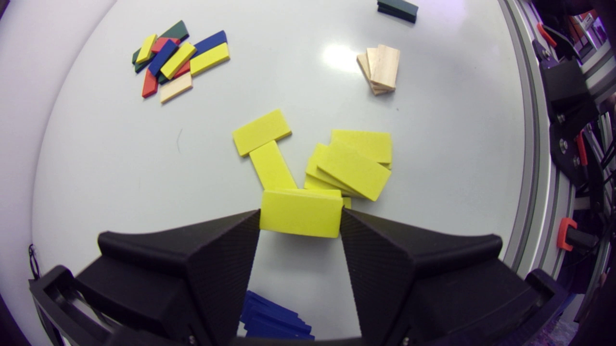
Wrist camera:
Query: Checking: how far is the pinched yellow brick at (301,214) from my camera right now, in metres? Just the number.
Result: 0.135
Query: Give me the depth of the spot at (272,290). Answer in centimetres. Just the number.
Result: 13.8
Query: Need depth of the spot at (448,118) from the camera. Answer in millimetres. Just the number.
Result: 147
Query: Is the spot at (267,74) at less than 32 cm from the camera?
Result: yes
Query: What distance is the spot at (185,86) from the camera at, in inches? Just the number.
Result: 7.2
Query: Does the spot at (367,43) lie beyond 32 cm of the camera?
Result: no
